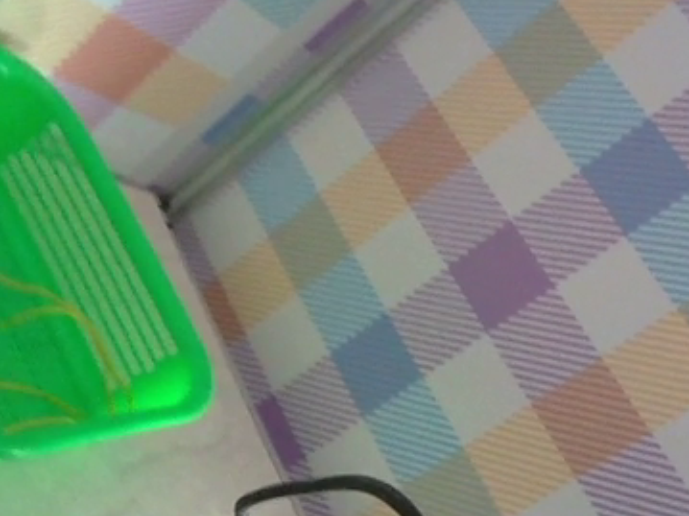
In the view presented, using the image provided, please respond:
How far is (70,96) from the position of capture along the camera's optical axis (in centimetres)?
81.2

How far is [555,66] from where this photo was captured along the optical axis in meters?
0.803

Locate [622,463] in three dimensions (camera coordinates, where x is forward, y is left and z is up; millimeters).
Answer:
(703, -272, -201)

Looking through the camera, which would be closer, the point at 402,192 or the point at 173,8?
the point at 173,8

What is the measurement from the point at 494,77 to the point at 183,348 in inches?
17.91

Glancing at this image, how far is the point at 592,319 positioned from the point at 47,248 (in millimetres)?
516

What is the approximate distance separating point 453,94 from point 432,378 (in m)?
0.322

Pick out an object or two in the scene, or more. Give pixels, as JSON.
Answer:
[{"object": "black cable", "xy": [327, 486]}]

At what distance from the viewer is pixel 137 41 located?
791mm

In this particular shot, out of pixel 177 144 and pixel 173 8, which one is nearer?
pixel 173 8

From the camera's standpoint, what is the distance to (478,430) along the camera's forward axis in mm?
781

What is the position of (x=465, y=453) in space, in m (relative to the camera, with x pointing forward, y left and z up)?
(0.784, -0.129, -0.208)

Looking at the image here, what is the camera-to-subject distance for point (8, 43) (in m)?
0.727

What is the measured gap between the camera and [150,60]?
2.697 feet

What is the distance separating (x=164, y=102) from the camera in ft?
2.894

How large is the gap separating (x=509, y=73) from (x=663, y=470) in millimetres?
450

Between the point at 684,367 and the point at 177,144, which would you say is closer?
the point at 684,367

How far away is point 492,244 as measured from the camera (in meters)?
0.809
